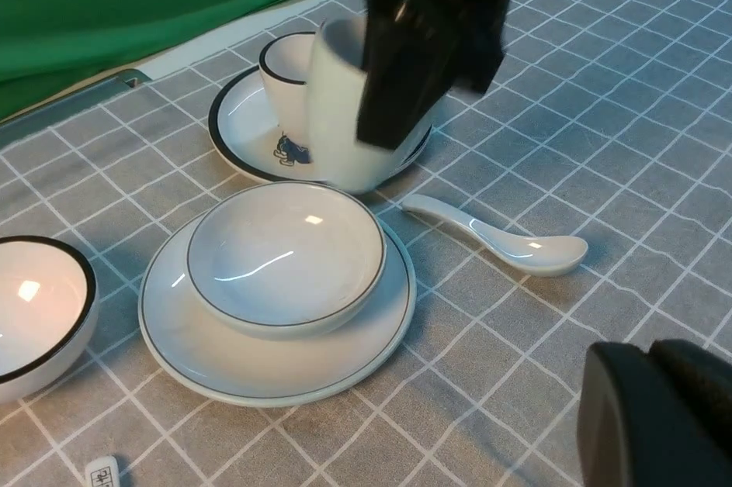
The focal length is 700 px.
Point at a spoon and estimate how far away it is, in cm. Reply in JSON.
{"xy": [545, 257], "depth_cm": 49.6}
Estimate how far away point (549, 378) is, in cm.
43.7
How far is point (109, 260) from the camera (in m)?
0.50
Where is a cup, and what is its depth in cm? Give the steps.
Pixel: (282, 63)
Opposite edges: (282, 130), (287, 34)
Size in the image = √((287 − 282)² + (130 − 34)²) = 96 px
Physical size ≈ 7.8 cm
Distance = focal length × physical size / size in the image = 700 × 7.8 / 96 = 56.9 cm
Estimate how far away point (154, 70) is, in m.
0.68
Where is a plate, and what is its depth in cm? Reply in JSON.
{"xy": [241, 369], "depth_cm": 42.8}
